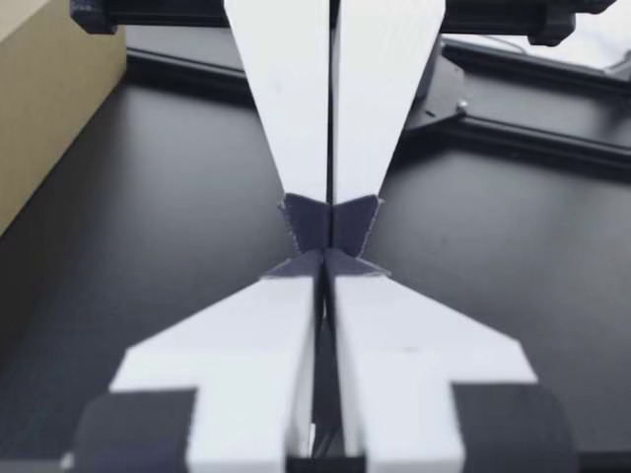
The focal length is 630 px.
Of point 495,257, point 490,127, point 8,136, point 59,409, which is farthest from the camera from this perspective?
point 490,127

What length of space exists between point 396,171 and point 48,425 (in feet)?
1.092

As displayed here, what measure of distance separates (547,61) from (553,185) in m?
0.215

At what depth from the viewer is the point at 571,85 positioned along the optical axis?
0.705m

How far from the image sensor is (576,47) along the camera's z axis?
2.463 ft

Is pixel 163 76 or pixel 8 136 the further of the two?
pixel 163 76

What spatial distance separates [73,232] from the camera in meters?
0.435

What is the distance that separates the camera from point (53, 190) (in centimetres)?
46.1

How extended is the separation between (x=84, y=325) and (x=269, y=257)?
0.130 m

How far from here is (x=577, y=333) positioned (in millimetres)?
435

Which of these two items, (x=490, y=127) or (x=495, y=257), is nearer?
(x=495, y=257)

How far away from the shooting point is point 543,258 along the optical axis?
0.487 metres

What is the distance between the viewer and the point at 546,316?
44.2 centimetres

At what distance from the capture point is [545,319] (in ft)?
1.444

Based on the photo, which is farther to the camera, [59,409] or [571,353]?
[571,353]

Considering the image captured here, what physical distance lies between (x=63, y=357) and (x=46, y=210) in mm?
130

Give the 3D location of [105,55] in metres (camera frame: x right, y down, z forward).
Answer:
(-0.197, -0.152, 0.538)

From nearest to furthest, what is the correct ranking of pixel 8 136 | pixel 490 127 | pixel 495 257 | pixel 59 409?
pixel 59 409 < pixel 8 136 < pixel 495 257 < pixel 490 127

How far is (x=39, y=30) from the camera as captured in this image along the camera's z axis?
414 millimetres

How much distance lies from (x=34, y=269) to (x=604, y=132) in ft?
1.766

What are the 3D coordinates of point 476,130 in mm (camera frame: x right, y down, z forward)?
(133, -97, 593)

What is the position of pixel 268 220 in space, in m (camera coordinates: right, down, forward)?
(-0.050, -0.010, 0.473)
